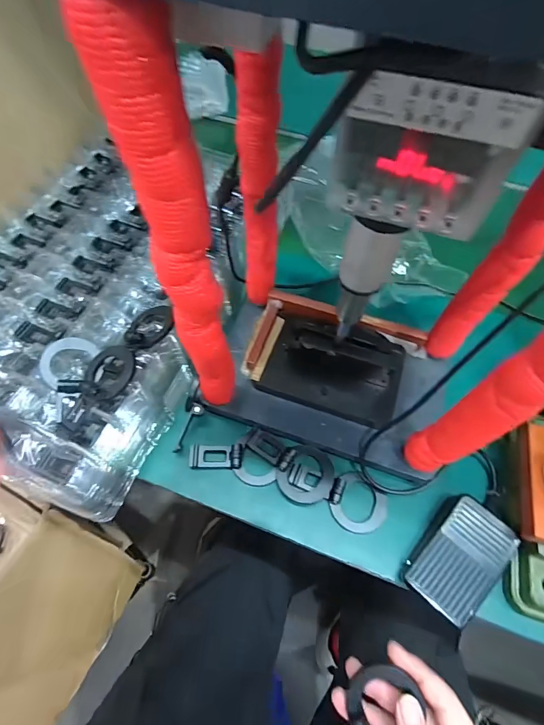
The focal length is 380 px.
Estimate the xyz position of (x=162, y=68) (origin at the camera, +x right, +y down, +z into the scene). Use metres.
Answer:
(-0.039, -0.103, 0.132)

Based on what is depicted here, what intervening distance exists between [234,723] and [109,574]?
0.26 meters

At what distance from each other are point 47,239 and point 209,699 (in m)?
0.57

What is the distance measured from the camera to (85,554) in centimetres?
54.3

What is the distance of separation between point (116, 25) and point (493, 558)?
0.43 meters

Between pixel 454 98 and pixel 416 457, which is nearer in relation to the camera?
pixel 454 98

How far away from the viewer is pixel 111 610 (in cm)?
55.9

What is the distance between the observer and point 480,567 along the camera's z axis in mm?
332

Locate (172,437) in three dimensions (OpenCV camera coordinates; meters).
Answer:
(-0.107, 0.080, 0.405)

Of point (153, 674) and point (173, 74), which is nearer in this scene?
point (173, 74)

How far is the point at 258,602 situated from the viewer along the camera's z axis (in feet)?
1.52

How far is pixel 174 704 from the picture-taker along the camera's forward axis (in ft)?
1.32

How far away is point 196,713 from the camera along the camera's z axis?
0.41 m

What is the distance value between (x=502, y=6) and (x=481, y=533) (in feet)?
1.22

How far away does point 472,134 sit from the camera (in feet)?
0.44

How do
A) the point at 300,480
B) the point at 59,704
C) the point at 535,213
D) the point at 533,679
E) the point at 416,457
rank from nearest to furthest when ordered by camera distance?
the point at 535,213
the point at 416,457
the point at 300,480
the point at 59,704
the point at 533,679

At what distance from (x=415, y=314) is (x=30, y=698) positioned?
0.68 m

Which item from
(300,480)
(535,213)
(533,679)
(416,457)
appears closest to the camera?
(535,213)

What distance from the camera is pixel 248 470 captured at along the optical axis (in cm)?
39.1

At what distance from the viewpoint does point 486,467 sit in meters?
0.39

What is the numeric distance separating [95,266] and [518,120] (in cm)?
45.6

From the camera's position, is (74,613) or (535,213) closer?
(535,213)

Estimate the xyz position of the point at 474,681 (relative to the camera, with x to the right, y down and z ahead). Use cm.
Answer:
(52.7, 83.2, 98.1)
